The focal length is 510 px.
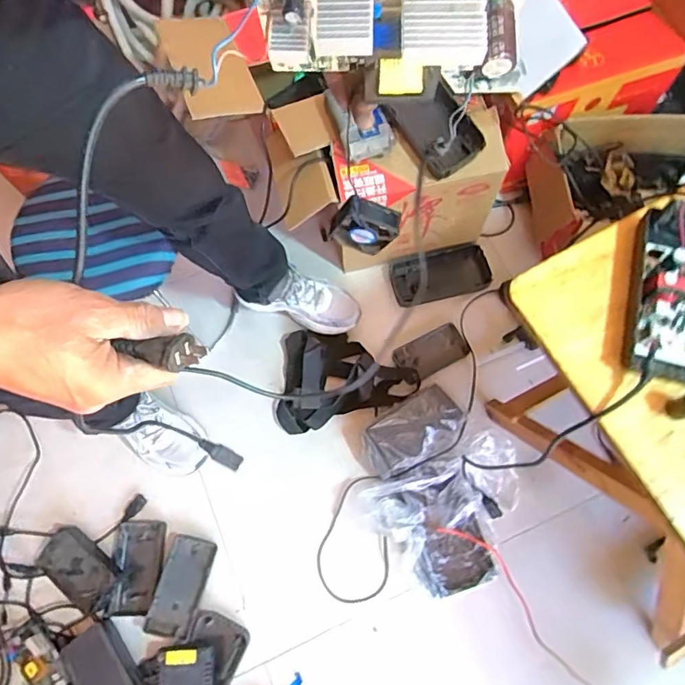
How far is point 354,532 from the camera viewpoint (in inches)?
38.16

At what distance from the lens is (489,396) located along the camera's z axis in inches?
41.27

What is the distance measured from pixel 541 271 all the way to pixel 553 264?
0.014 m

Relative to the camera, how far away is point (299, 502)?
1.004 metres

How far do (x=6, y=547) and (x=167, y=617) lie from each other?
1.099ft

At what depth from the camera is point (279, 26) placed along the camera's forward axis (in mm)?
308

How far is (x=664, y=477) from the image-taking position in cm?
47.0

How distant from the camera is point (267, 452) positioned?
103.5 centimetres

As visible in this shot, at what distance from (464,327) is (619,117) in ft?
1.783

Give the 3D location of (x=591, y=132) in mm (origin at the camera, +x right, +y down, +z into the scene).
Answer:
(512, -432, 1048)

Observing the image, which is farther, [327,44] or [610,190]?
[610,190]

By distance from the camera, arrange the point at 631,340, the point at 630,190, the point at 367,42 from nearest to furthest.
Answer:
1. the point at 367,42
2. the point at 631,340
3. the point at 630,190

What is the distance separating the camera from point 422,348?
3.524ft

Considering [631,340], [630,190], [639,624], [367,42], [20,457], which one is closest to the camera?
[367,42]

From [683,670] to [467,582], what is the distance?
350 mm

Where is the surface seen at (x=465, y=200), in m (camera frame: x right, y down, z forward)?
(0.244, -0.281, 1.009)

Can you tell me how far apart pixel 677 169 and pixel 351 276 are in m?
0.749

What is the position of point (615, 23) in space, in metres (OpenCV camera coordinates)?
(0.569, -0.664, 1.063)

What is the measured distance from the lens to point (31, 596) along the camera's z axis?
0.918 meters

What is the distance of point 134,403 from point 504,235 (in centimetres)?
89.1

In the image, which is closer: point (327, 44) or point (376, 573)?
point (327, 44)

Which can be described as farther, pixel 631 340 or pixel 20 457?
pixel 20 457

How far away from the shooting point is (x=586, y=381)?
507mm
